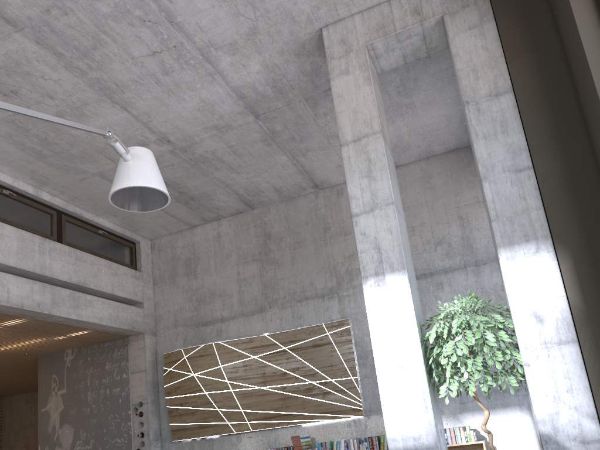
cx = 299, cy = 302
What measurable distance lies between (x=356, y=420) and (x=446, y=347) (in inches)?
158

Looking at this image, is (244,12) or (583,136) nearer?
(583,136)

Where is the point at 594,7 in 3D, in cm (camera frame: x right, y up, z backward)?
(214, 214, -373)

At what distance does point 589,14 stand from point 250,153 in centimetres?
456

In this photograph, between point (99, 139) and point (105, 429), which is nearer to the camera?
point (99, 139)

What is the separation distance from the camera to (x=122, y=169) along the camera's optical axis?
374 cm

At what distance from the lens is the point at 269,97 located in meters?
6.18

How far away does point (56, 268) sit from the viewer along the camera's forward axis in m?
7.58

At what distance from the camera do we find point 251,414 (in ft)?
27.3

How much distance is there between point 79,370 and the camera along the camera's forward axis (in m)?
9.55

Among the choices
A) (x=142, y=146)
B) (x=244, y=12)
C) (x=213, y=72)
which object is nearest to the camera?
(x=244, y=12)

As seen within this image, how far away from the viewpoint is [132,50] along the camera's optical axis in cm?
518

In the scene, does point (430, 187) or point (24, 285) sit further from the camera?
point (430, 187)

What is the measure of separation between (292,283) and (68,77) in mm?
4431

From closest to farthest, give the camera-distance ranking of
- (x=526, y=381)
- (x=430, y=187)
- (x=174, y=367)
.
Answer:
1. (x=526, y=381)
2. (x=430, y=187)
3. (x=174, y=367)

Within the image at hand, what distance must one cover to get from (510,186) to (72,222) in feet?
21.9

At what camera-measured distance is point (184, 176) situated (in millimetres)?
7739

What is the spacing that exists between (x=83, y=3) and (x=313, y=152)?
12.0 ft

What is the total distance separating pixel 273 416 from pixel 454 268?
142 inches

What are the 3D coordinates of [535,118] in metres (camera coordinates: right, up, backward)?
(1.94, 1.52, -4.24)

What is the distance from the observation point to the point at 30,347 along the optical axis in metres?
9.16

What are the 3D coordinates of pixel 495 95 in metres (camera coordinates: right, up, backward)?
(1.67, 1.78, -4.40)

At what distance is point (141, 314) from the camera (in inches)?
361
